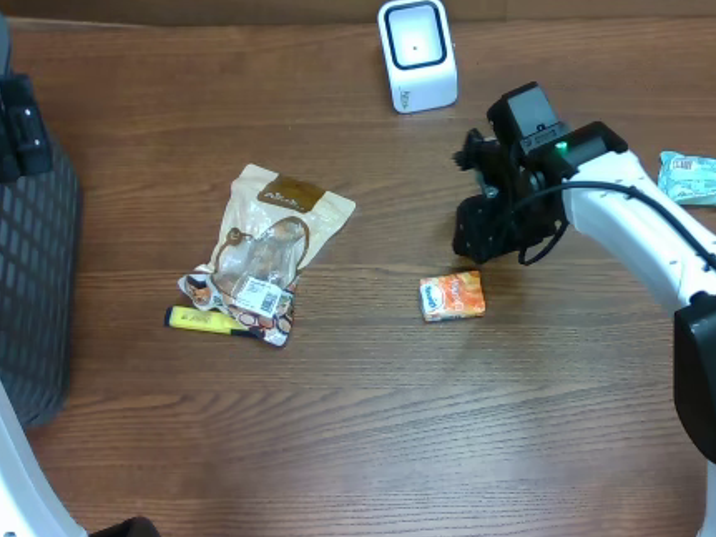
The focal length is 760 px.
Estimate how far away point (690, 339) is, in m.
0.488
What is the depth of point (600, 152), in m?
0.630
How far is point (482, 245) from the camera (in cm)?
79.0
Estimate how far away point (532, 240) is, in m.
0.818
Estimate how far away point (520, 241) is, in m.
0.810
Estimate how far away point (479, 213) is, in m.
0.799
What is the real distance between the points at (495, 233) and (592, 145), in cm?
18.7
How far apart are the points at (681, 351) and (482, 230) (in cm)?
32.6
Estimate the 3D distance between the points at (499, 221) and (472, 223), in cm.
2.8
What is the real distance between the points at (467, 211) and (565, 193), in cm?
17.9
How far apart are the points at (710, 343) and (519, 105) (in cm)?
32.0
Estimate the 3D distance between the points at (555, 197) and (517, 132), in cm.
10.3
